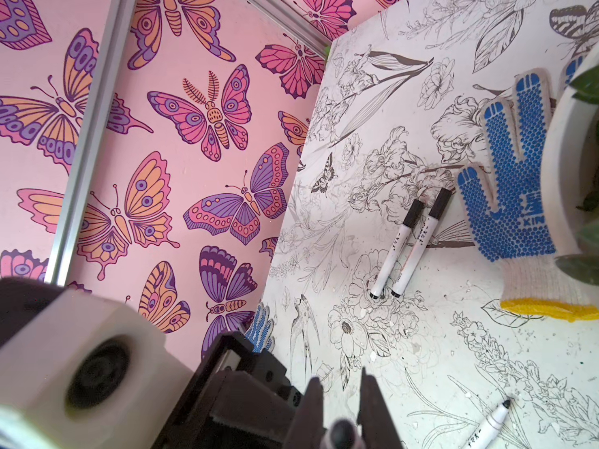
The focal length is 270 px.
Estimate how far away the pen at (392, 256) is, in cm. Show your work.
True size ≈ 13.5 cm
Endpoints: (373, 298), (419, 200)
Apparent size = sqrt((419 - 373)^2 + (298 - 200)^2) = 108 px
Depth = focal length * true size / apparent size = 270 * 13.5 / 108 = 33.8 cm
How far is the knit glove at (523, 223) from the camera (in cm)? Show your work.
True size ≈ 21.2 cm
Endpoints: (494, 100), (545, 315)
Apparent size = sqrt((545 - 494)^2 + (315 - 100)^2) = 221 px
Depth = focal length * true size / apparent size = 270 * 21.2 / 221 = 25.9 cm
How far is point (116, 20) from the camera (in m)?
0.48
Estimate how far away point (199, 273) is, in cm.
67.3
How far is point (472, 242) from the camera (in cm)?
29.2
